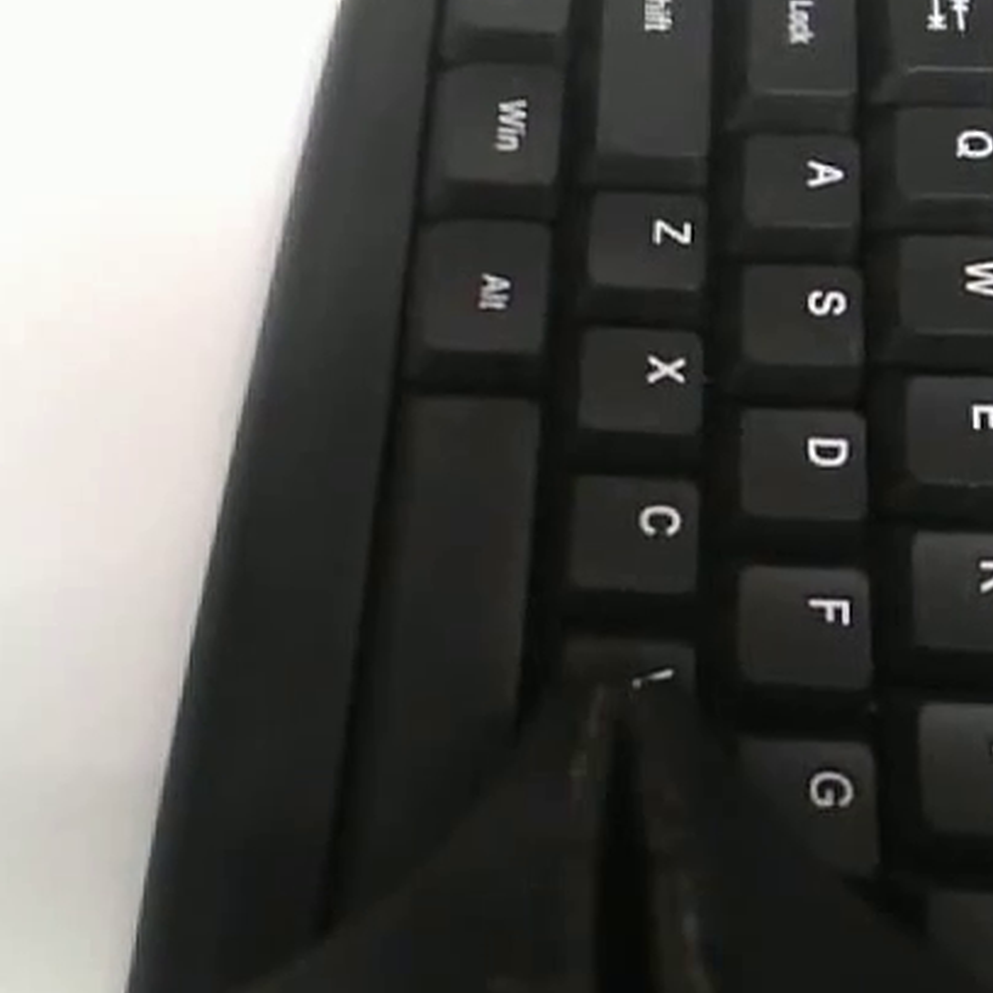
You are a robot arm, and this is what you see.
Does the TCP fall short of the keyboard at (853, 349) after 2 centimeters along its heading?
Yep

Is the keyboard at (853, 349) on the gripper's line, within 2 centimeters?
Nope

